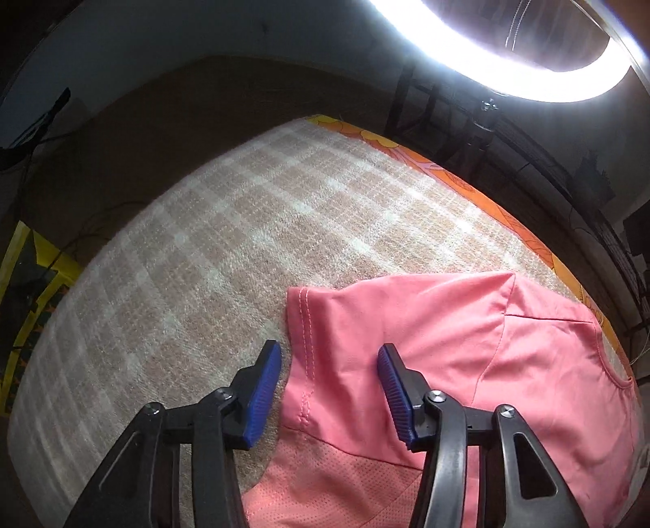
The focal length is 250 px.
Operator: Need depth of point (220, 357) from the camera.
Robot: It's 0.131 meters away.
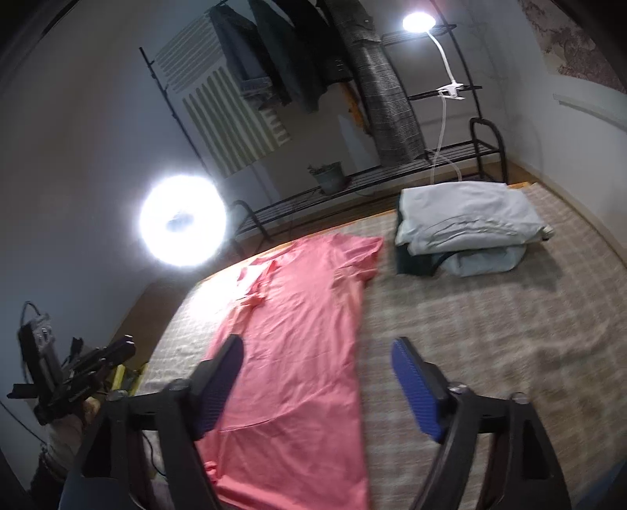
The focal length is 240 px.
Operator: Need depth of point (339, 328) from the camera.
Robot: It's 0.375 meters away.
